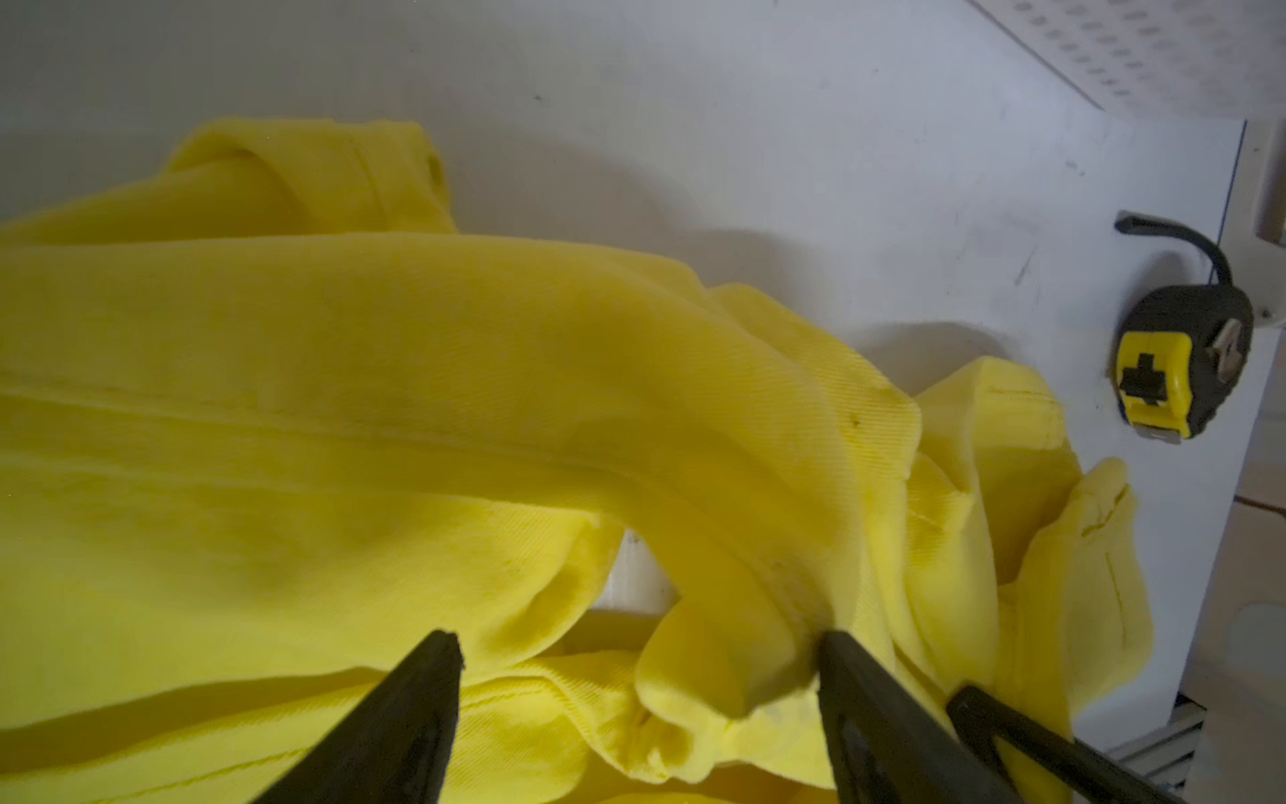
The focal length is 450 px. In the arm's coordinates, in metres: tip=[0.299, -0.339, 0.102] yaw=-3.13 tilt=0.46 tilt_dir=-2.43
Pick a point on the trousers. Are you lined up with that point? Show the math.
Trousers: pixel (417, 362)
Going straight down, the gripper lands at: (575, 542)
Gap right in the picture: about -0.039 m
Gap up in the picture: about 0.057 m
Picture right, in the arm's axes = (cos(yaw), sin(yaw)) = (cos(-3.13), sin(-3.13)) = (-1.000, -0.012)
Picture up, in the arm's axes = (-sin(yaw), cos(yaw)) = (0.012, -1.000)
Move = gap right * picture right + gap up * picture up = -0.039 * (-1.000, -0.012) + 0.057 * (0.012, -1.000) = (0.040, -0.057) m
Goal = tip + move = (0.299, -0.339) + (0.040, -0.057) = (0.339, -0.396) m
Length of the move = sqrt(0.040^2 + (-0.057)^2) = 0.070 m
Lined up (within 0.02 m)? 0.070 >= 0.02, so no
